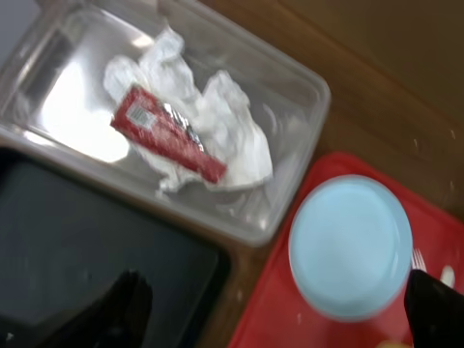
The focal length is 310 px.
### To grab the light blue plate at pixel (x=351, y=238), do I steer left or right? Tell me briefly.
The light blue plate at pixel (x=351, y=238)? right.

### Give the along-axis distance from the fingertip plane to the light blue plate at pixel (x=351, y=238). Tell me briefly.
11 inches forward.

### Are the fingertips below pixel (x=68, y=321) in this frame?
No.

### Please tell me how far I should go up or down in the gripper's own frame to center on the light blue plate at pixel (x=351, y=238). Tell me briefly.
Move the gripper 8 inches down.

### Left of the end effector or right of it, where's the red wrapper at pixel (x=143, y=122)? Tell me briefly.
Pretty sure it's left.

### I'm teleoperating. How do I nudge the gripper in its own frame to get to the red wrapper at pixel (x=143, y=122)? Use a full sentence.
It's 6 inches left, 1 inch down and 10 inches forward in the gripper's frame.

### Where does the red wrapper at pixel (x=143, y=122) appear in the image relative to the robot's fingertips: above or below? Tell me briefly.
In the image, the red wrapper at pixel (x=143, y=122) is above the robot's fingertips.

